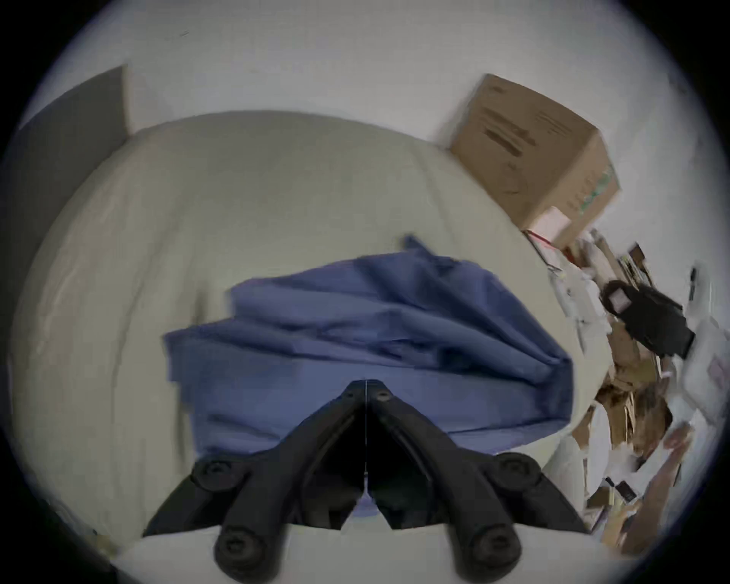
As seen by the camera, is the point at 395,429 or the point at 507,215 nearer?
the point at 395,429

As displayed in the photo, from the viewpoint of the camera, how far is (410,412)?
0.247 feet

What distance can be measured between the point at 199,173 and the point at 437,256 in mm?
457

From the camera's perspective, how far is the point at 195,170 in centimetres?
28.5

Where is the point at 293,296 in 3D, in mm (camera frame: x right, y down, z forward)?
(-71, 4, 207)

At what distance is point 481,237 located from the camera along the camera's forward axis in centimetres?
42.7

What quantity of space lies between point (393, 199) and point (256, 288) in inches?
11.91

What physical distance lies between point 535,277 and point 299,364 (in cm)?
56.5

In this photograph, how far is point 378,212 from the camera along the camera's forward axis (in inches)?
13.75

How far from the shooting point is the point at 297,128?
0.486 meters

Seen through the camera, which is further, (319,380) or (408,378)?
(408,378)

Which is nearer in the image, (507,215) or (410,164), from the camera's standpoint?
(410,164)

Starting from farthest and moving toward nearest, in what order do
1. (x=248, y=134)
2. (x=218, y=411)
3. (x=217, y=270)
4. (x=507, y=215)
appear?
(x=507, y=215), (x=248, y=134), (x=217, y=270), (x=218, y=411)

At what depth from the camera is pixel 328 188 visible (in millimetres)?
348

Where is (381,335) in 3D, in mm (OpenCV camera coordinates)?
(17, 45, 225)

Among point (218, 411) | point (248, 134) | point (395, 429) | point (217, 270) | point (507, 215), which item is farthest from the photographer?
point (507, 215)

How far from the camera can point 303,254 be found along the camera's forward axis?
0.845ft

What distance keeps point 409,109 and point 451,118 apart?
0.230 meters

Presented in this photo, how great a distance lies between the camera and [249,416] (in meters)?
0.150

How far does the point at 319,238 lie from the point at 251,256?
92 mm

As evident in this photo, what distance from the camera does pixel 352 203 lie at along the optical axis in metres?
0.341

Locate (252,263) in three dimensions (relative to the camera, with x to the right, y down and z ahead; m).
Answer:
(-0.132, -0.035, 0.229)

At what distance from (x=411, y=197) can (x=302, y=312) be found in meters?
0.338
